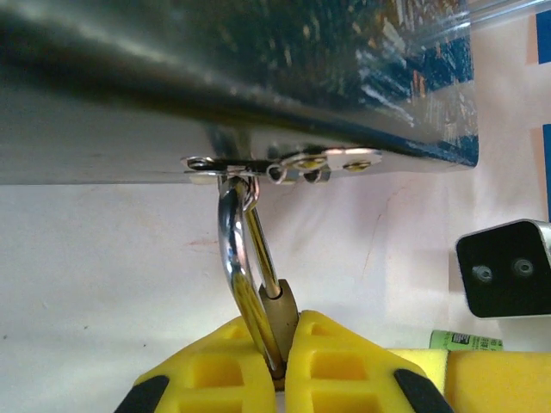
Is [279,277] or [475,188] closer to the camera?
[279,277]

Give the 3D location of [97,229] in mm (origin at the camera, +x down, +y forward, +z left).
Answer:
(7, 100, 53)

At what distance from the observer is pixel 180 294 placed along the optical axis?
0.12 m

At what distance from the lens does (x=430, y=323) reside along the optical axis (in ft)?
1.35

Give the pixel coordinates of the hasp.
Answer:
[278,164]

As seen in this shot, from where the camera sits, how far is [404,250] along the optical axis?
13.33 inches

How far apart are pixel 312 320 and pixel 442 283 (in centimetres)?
45.9

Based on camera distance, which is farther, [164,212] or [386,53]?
[164,212]

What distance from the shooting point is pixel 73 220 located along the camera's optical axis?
9.5cm

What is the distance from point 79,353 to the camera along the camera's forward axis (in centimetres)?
9.5

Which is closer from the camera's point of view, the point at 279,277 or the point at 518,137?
the point at 279,277

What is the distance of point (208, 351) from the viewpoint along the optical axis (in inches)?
2.79

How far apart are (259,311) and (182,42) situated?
5.2 cm

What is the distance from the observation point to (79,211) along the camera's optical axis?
96 mm

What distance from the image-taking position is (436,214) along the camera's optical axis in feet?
1.50

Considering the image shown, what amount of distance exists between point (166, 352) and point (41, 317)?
4.4 cm

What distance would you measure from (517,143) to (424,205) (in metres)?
0.29

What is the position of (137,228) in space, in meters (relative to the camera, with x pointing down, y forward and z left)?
(0.007, 0.111, 0.045)
